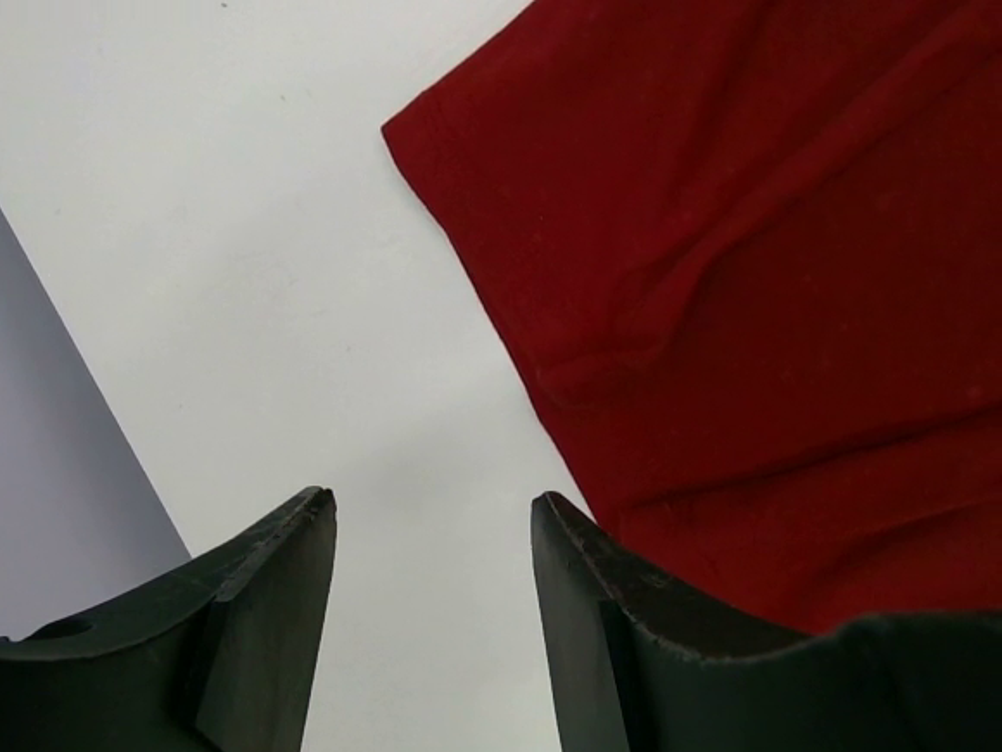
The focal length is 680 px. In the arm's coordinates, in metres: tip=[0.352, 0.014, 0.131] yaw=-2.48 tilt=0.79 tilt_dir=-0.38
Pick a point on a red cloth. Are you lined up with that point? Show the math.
Red cloth: at (719, 215)
Going straight down, the gripper lands at: (575, 406)
Error right in the picture ≈ 0.045 m
Error up in the picture ≈ 0.065 m
Picture right, in the arm's axes = (cos(yaw), sin(yaw)) = (cos(-2.48), sin(-2.48)) = (-0.789, -0.614)
Picture up, in the arm's axes = (-sin(yaw), cos(yaw)) = (0.614, -0.789)
Move = error right × picture right + error up × picture up = 0.045 × (-0.789, -0.614) + 0.065 × (0.614, -0.789) = (0.004, -0.079) m
New position = tip + move = (0.352, 0.014) + (0.004, -0.079) = (0.356, -0.065) m
Distance to move = √(0.004² + (-0.079)²) = 0.079 m
Lined up (within 0.02 m)? 0.079 ≥ 0.02, so no
